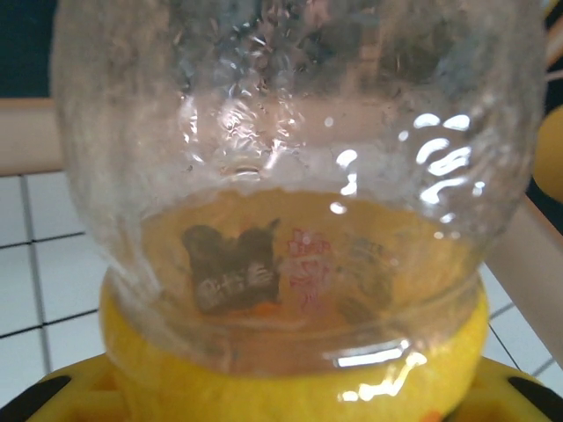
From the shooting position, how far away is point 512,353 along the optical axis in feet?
1.823

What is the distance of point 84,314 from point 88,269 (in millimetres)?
52

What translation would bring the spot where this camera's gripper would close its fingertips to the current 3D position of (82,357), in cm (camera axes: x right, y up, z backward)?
(-20.3, -11.4, -25.9)

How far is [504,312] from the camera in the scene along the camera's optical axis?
601mm

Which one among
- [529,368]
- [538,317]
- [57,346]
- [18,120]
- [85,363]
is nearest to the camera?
[85,363]

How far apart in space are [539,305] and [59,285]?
2.552 feet

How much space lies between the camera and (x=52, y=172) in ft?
1.478

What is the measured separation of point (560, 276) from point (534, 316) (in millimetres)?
89

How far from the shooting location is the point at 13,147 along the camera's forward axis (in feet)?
1.322

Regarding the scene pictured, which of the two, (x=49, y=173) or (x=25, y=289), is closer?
(x=25, y=289)

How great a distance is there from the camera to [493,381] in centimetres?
6.2

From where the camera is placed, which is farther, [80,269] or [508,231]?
[508,231]

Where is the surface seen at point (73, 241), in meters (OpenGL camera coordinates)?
(-0.247, -0.034, -0.413)

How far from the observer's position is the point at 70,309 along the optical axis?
1.222 ft

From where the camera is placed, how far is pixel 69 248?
40.7 centimetres

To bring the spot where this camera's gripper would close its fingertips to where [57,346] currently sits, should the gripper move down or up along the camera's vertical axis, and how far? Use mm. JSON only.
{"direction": "down", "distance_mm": 102}

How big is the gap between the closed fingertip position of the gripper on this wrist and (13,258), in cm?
41.2

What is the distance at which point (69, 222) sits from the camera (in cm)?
42.3

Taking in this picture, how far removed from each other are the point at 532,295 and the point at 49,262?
0.787 meters

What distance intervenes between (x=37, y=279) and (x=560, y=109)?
0.796 meters

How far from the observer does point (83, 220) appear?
431 millimetres

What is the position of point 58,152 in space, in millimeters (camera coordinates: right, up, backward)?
(-280, 77, -436)

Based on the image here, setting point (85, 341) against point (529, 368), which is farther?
point (529, 368)

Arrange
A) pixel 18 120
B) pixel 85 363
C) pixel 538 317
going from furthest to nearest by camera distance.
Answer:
pixel 538 317, pixel 18 120, pixel 85 363

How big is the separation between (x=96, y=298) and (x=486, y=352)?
563 millimetres

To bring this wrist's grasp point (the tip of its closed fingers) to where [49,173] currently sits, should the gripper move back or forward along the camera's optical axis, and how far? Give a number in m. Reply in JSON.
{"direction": "forward", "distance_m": 0.355}

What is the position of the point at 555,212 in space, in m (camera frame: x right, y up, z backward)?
(0.481, 0.001, -0.601)
